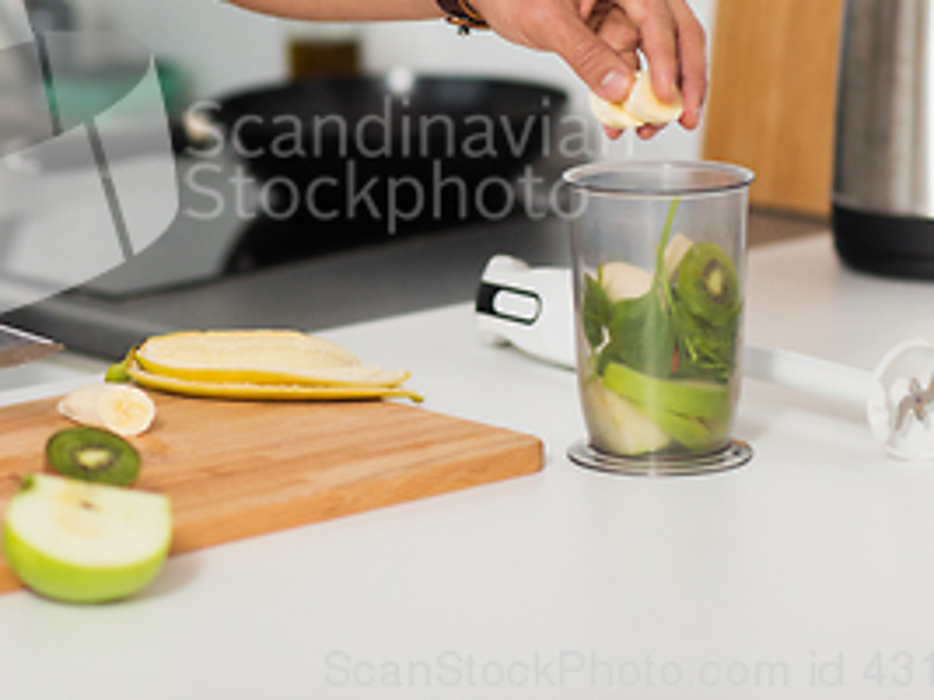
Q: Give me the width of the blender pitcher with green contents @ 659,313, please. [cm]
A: 8.0 cm
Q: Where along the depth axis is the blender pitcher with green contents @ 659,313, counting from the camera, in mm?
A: 1377 mm
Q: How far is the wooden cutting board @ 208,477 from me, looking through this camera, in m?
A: 1.359 m
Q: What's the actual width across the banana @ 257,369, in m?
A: 0.034 m
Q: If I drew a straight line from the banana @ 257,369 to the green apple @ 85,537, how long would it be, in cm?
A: 26.4 cm
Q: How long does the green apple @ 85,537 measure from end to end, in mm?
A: 69 mm
